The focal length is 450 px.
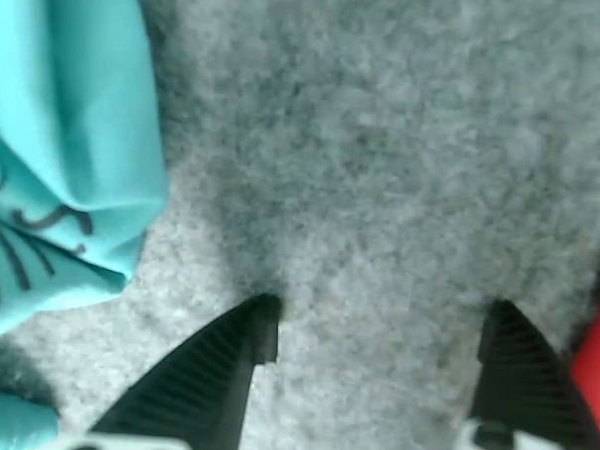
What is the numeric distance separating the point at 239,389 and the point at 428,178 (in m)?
0.063

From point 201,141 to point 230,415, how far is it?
0.058m

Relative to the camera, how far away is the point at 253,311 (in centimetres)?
11.2

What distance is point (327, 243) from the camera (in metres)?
0.112

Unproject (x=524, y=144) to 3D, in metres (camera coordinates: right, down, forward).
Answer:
(0.048, -0.017, 0.098)

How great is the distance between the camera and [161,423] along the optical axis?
0.267 ft

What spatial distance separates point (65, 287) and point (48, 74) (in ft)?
0.138

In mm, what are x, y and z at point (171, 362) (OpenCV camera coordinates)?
(-27, 29, 94)

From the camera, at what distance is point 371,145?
3.82 inches

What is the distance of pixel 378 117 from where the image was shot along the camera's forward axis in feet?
0.307

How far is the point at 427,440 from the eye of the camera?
6.26 inches

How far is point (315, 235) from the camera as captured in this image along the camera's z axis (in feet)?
0.361

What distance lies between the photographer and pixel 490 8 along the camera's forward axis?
82 mm

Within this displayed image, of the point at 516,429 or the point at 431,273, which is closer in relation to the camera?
the point at 516,429

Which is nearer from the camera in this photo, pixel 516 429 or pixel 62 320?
pixel 516 429

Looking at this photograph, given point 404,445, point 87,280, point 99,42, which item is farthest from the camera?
point 404,445

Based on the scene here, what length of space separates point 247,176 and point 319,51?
0.031m

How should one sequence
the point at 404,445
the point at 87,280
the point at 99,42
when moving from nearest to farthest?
the point at 99,42
the point at 87,280
the point at 404,445

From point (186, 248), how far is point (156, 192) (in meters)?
0.030

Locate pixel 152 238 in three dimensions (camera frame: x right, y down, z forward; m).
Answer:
(-0.036, 0.003, 0.109)

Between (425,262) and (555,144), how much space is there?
3.9 centimetres

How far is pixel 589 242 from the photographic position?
113 millimetres

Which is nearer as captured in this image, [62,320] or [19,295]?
[19,295]
